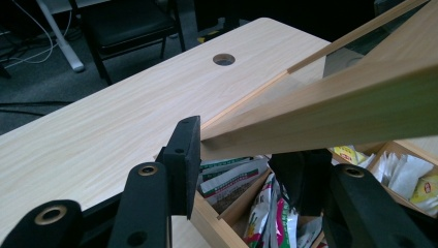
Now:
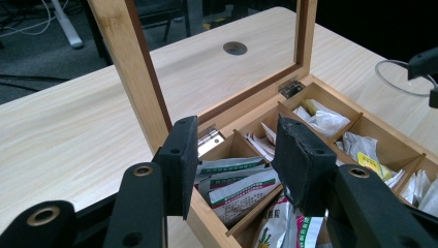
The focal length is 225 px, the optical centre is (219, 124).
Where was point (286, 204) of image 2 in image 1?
[269, 189]
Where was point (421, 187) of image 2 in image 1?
[391, 167]
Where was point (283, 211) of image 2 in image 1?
[266, 196]
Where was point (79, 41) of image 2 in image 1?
[80, 65]
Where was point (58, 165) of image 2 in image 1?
[71, 177]
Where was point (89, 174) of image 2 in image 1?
[98, 182]
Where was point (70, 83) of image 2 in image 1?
[76, 103]
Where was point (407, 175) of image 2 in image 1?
[377, 157]
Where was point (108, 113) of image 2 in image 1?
[112, 127]
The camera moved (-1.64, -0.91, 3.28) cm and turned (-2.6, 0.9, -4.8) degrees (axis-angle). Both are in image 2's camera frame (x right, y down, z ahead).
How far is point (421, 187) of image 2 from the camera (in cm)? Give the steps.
Same point in image 1: (391, 167)
Lens distortion: small
Corrected for the turn = (391, 167) rotated by (2.6, -0.9, 4.8) degrees = (380, 170)
Disparity in x = 380 - 421 = -41 px
Pixels from centre = 380 - 219 = 161 px
Depth = (focal length * move right - pixels from centre * move ahead) / disparity = (225 * (-1.64) - 161 * 3.28) / (-41) = (-369 - 528.08) / (-41) = -897.08 / (-41) = 21.9 cm
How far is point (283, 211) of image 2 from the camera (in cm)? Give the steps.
Same point in image 1: (266, 196)
Lens distortion: small
Corrected for the turn = (266, 196) rotated by (2.6, -0.9, 4.8) degrees = (256, 188)
Disparity in x = 256 - 283 = -27 px
Pixels from centre = 256 - 219 = 37 px
Depth = (focal length * move right - pixels from centre * move ahead) / disparity = (225 * (-1.64) - 37 * 3.28) / (-27) = (-369 - 121.36) / (-27) = -490.36 / (-27) = 18.2 cm
